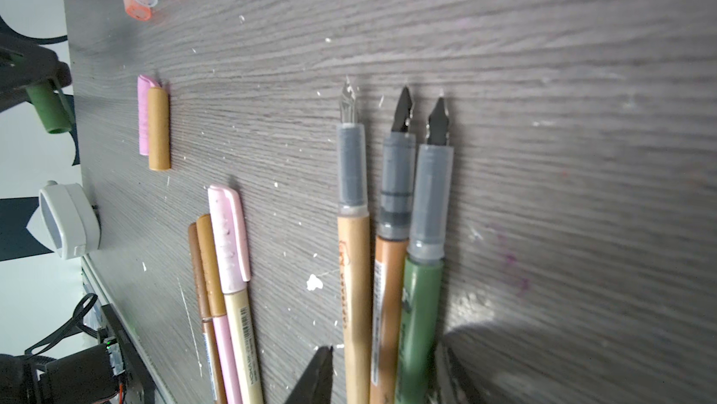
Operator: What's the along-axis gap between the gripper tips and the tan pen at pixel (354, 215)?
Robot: About 2.8 centimeters.
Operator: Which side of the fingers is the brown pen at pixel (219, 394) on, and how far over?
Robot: It comes to 10.7 centimeters left.
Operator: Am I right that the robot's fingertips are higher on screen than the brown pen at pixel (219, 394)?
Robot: Yes.
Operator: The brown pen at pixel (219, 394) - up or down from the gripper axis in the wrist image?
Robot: Direction: down.
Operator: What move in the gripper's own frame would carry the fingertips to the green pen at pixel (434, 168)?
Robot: Should be 1.5 centimeters right, 5.6 centimeters up and 1.7 centimeters forward.
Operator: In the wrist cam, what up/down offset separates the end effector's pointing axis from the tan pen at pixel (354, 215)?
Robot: Go 3.5 centimeters up.
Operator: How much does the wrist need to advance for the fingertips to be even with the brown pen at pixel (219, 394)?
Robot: About 5.3 centimeters.
